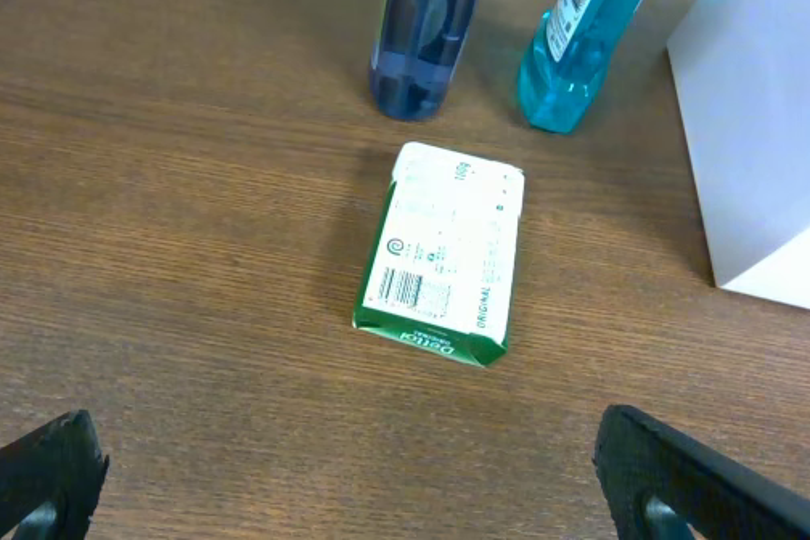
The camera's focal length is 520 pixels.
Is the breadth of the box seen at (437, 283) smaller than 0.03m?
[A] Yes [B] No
[B]
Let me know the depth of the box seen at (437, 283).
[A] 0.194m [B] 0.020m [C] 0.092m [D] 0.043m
[A]
